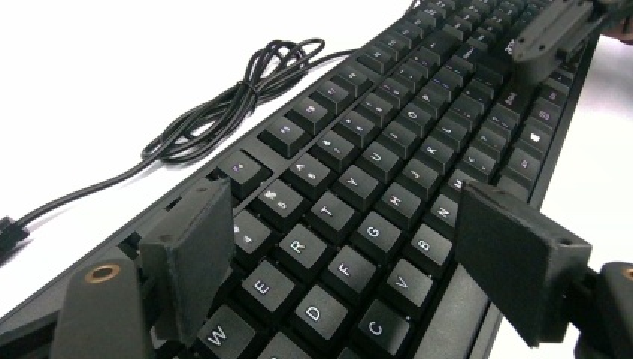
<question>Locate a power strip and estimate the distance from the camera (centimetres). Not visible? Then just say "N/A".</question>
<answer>N/A</answer>
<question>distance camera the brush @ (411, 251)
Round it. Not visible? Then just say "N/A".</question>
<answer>N/A</answer>
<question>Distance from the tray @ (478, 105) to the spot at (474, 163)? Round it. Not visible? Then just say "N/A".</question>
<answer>N/A</answer>
